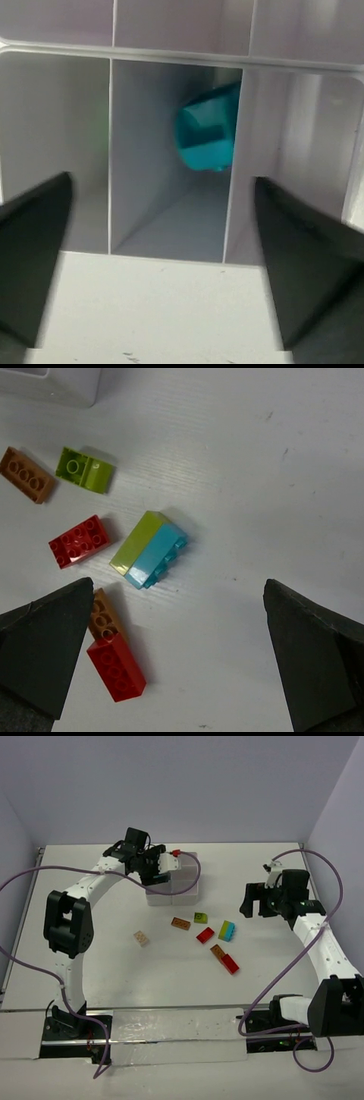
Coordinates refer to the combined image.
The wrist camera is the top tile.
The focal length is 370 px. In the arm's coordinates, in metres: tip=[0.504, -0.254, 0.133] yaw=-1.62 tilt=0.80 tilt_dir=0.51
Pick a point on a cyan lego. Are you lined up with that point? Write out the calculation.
Cyan lego: at (208, 129)
Spot straight below the gripper: (217, 152)
Error right in the picture: about -0.008 m
Error up in the picture: about 0.011 m
Picture right, in the arm's axes = (cos(yaw), sin(yaw)) = (cos(-1.62), sin(-1.62)) = (-0.049, -0.999)
Picture up, in the arm's axes = (-sin(yaw), cos(yaw)) = (0.999, -0.049)
Move = error right * picture right + error up * picture up = -0.008 * (-0.049, -0.999) + 0.011 * (0.999, -0.049) = (0.011, 0.007) m
Target = tip + move = (0.504, -0.254) + (0.011, 0.007) = (0.515, -0.247) m
Length of the move = sqrt(0.011^2 + 0.007^2) = 0.013 m
Lined up (within 0.02 m)? 0.013 < 0.02, so yes
